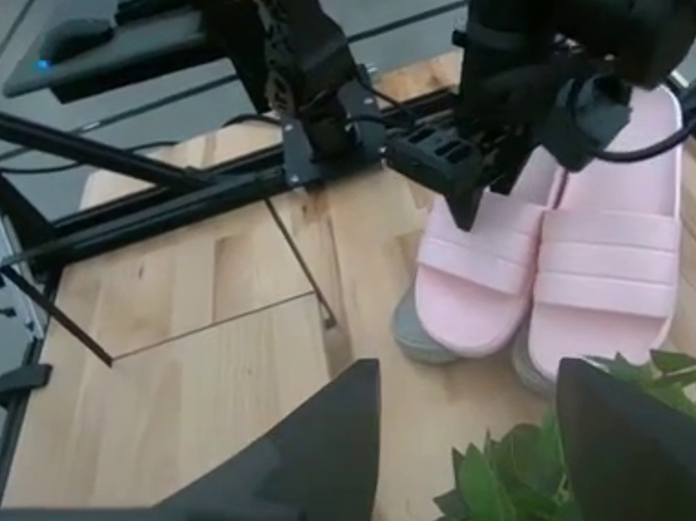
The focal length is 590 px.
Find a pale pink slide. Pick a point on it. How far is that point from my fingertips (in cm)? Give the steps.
Where the fingertips would meet: pixel (478, 378), depth ≈ 10.9 cm
Pale pink slide: pixel (475, 264), depth ≈ 45.4 cm
Ahead = object depth - fingertip depth = 45.4 - 10.9 = 34.5 cm
Right of the fingertips ≈ 3.1 cm
Down from the fingertips ≈ -2.9 cm
Distance = √(ahead² + right² + down²) = √(34.5² + 3.1² + (-2.9)²) = 34.8 cm
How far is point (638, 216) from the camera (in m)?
0.410
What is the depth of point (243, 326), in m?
0.525
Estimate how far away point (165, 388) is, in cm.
50.2
